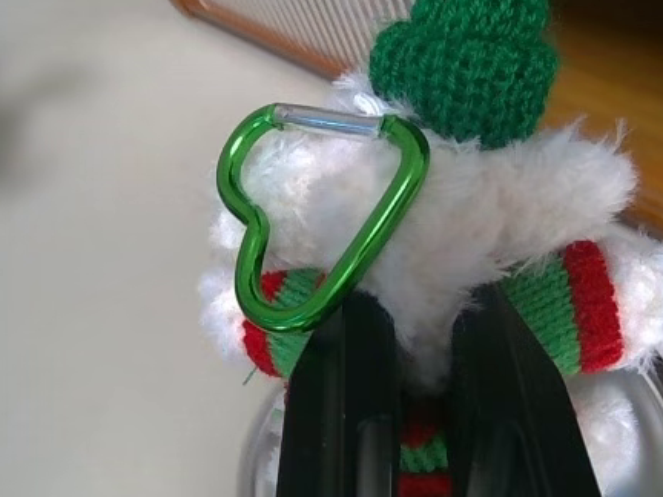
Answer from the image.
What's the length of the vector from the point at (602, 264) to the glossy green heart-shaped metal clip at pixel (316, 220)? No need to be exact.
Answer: Just about 2 in.
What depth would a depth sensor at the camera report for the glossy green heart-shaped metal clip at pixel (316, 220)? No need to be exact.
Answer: The camera is 4 in from the glossy green heart-shaped metal clip at pixel (316, 220).
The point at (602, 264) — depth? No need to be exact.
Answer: Somewhere near 4 in.
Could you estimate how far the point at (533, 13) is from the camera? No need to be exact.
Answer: Looks like 4 in.
